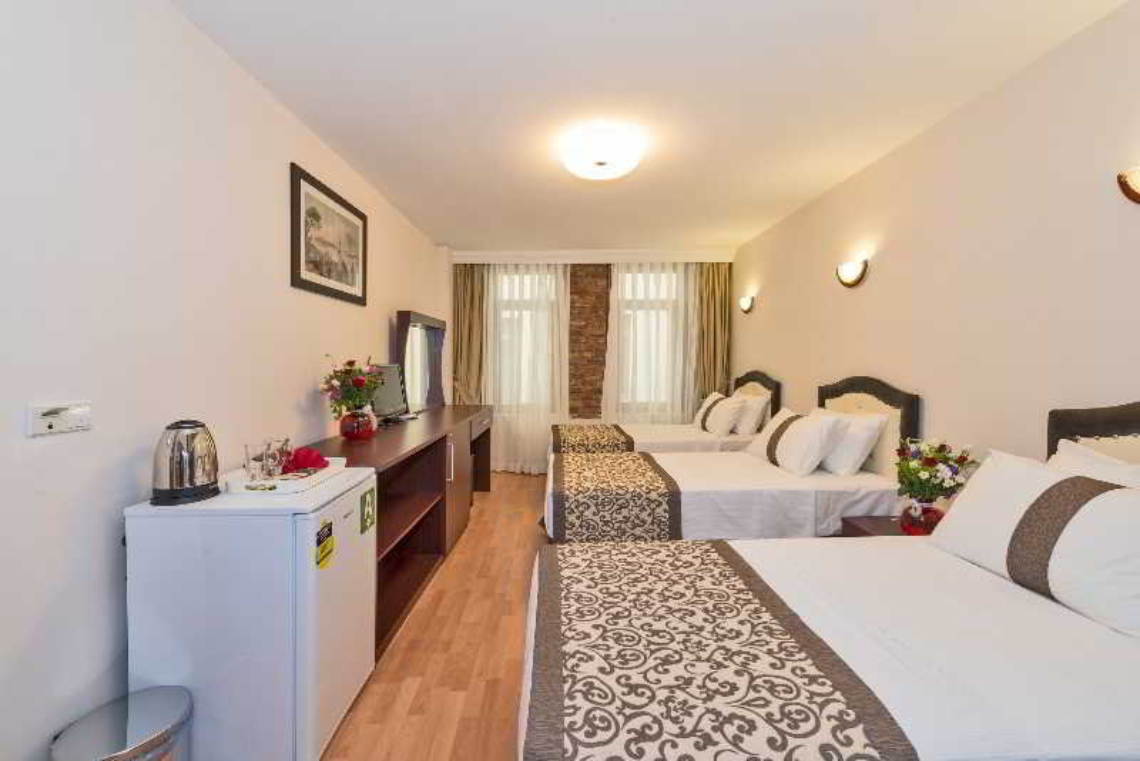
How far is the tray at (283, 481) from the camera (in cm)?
171.0
